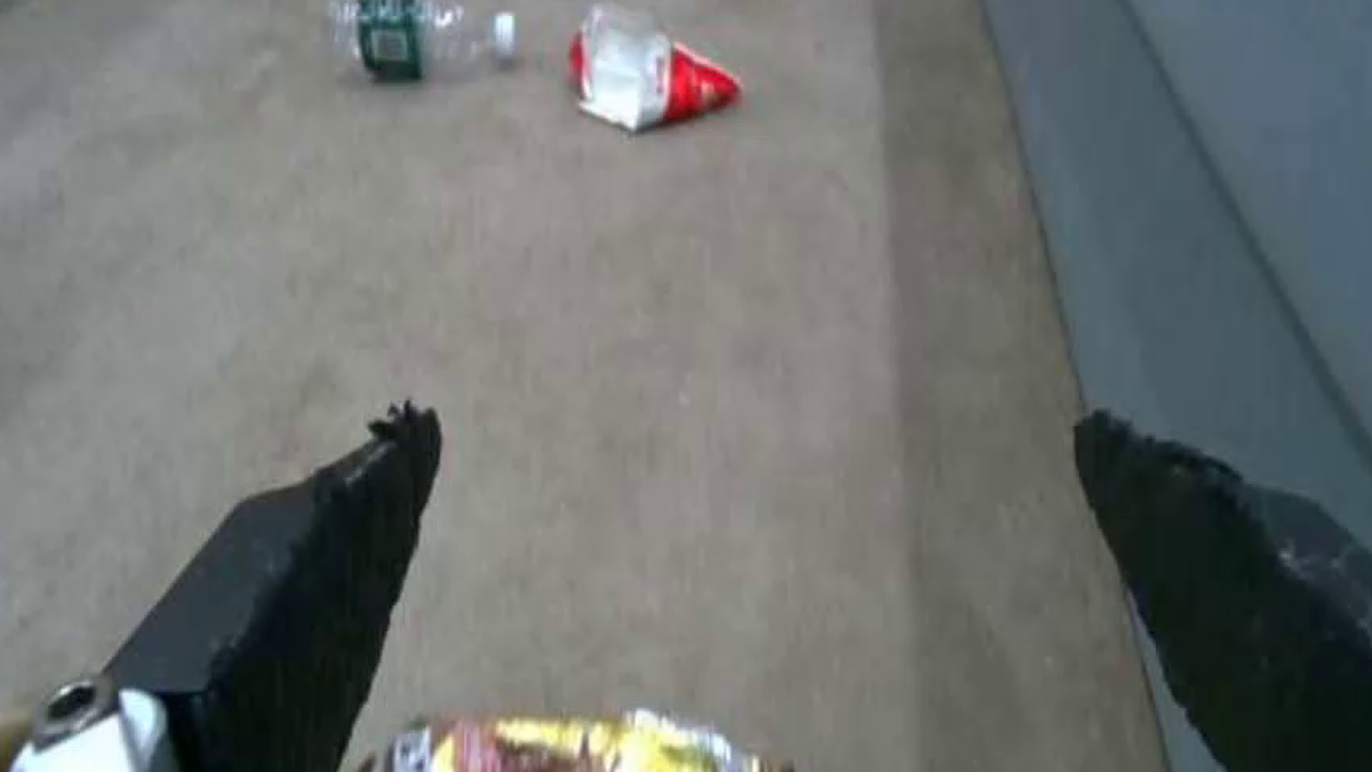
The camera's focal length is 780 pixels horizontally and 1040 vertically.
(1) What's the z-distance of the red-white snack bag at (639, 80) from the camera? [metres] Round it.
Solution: 0.71 m
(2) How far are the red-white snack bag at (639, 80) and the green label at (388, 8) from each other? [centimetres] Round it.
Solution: 24 cm
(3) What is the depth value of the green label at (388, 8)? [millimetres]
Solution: 726 mm
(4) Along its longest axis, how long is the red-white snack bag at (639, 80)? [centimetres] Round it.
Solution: 12 cm
